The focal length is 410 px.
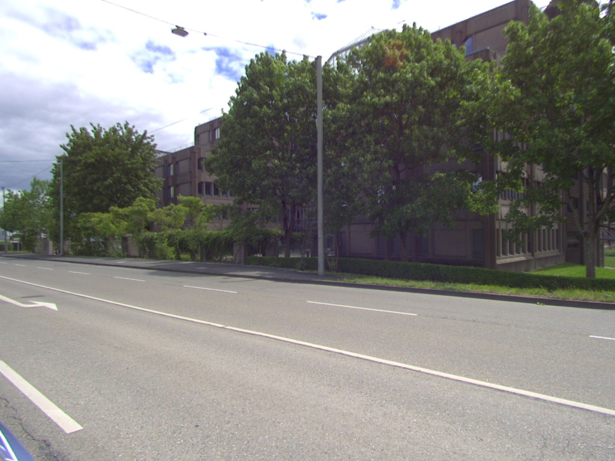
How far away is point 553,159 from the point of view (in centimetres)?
1347

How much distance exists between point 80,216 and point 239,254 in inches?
921

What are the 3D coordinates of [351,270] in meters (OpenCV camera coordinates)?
(2.30, 2.02, 21.13)

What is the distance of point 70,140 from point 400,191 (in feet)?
141

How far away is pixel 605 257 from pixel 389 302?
35.5m

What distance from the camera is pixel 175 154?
5533 centimetres

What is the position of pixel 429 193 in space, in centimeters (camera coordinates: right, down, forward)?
(524, -154, 1733)

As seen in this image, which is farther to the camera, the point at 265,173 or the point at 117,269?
the point at 117,269

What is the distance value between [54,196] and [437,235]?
4585 centimetres

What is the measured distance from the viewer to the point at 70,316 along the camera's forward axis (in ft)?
28.5

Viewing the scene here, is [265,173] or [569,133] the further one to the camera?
[265,173]

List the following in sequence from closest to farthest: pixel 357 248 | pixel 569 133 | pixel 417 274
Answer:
pixel 569 133, pixel 417 274, pixel 357 248

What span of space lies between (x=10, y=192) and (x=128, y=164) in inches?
951

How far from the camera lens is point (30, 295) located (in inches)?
486

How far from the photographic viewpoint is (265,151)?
2590 centimetres

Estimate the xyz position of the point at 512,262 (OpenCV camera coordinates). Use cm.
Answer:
(1353, 202, 2630)

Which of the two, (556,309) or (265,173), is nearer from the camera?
(556,309)

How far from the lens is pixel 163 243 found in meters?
31.2

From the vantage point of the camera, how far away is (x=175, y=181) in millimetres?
55146

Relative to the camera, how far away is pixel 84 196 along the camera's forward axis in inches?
1775

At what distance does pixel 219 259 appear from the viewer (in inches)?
1166

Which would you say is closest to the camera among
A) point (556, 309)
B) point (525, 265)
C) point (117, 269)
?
point (556, 309)

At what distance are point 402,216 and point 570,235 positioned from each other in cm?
3079
